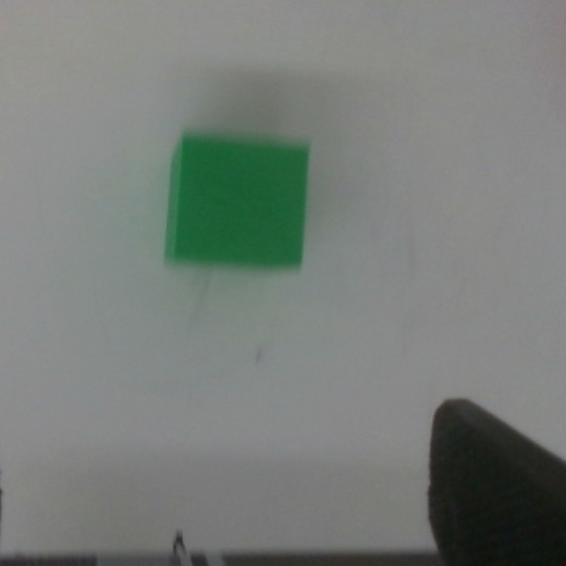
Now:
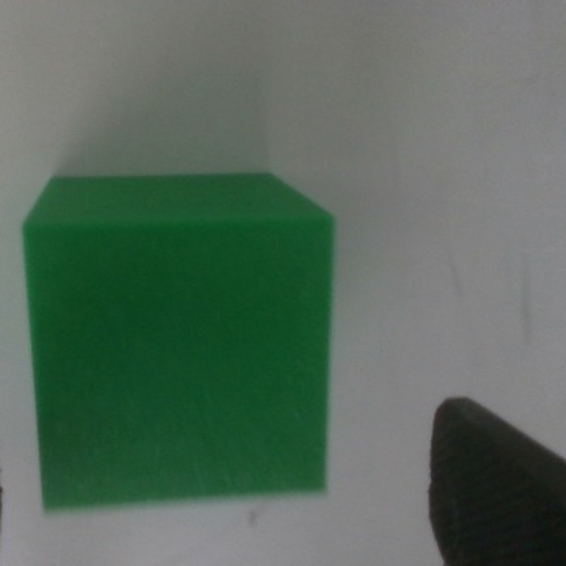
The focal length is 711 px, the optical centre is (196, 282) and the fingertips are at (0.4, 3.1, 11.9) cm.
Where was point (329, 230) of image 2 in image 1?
[307, 155]
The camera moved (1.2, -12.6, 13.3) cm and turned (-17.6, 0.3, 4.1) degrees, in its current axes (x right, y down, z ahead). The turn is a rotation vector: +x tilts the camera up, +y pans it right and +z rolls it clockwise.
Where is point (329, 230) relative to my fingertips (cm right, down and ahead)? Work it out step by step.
Same point in image 1: (307, 155)
Lens distortion: small
Without the rotation = (307, 155) rotated by (17.6, -0.3, -4.1) degrees = (297, -100)
Parallax in y = -100 - 230 = -330 px
Pixels from centre = -100 - 282 = -382 px
Depth = (focal length * move down - pixels from centre * move ahead) / parallax = (711 * (-12.6) - (-382) * 13.3) / (-330) = (-8958.6 - (-5080.6)) / (-330) = -3878 / (-330) = 11.8 cm
Right of the camera = (x - centre x) * depth / focal length = (329 - 196) * 11.8 / 711 = 2.2 cm
Down from the camera = (y - centre y) * depth / focal length = (230 - 282) * 11.8 / 711 = -0.9 cm
From the fingertips = (right, down, depth) - fingertips = (2.2, -0.9, 11.8) - (0.4, 3.1, 11.9) = (1.8, -4.0, -0.1) cm
Is that point where the fingertips would close? no
